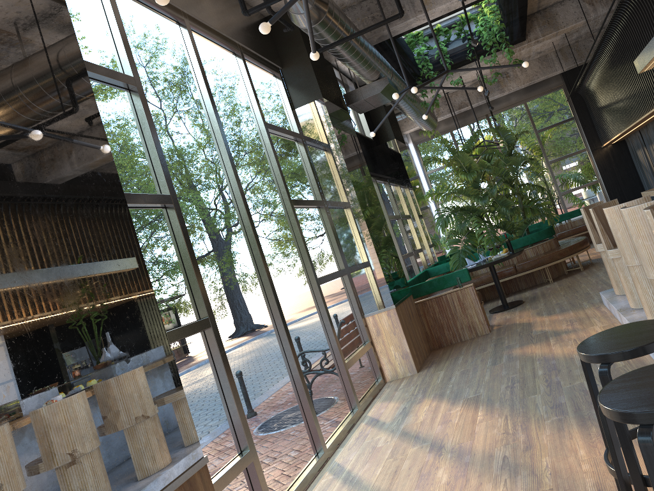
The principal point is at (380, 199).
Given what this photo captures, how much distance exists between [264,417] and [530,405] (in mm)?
1862

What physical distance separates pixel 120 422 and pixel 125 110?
6.97ft

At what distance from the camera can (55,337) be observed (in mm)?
1963

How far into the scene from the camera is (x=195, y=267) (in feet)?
11.8

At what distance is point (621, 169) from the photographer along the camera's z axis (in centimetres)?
1325

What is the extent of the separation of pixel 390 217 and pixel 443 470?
622 centimetres

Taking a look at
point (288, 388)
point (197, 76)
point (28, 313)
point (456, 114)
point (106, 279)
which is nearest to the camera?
point (28, 313)

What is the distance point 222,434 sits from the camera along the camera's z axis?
3362 millimetres

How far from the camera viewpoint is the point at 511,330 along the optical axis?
264 inches

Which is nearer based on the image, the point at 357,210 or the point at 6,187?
the point at 6,187

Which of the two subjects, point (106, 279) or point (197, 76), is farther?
point (197, 76)

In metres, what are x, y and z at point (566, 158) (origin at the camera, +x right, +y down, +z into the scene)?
(4.51, -1.02, 13.76)

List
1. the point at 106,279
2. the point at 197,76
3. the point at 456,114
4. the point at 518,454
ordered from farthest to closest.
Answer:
the point at 456,114 → the point at 197,76 → the point at 518,454 → the point at 106,279

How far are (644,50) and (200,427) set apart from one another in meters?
5.37

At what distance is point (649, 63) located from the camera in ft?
19.4

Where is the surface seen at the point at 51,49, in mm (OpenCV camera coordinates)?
(-1429, -652, 2457)

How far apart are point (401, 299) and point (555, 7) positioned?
612 centimetres

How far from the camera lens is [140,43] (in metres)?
4.03

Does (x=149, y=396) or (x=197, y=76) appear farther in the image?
(x=197, y=76)

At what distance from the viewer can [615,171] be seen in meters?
13.3

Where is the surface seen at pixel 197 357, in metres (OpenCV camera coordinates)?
(-1.10, 0.94, 3.39)

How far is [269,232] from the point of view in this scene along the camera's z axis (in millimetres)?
4964

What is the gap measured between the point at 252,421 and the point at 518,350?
299 centimetres
